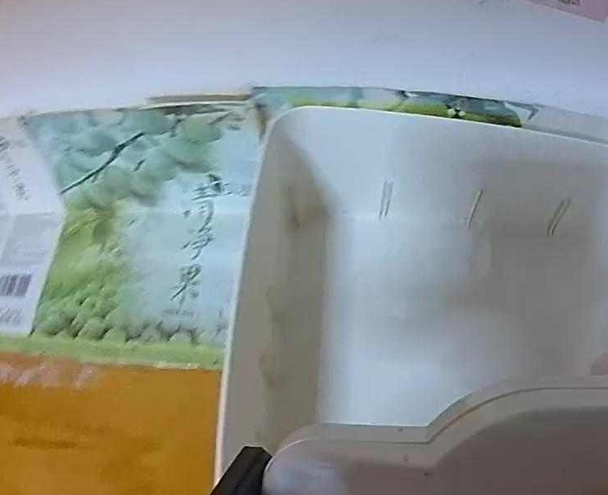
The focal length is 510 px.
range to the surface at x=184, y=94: 26 centimetres
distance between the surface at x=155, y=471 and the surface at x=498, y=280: 24 centimetres
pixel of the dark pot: No dark pot in this image
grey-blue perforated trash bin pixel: Not in view
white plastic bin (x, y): x=523, y=261
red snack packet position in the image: Red snack packet not found
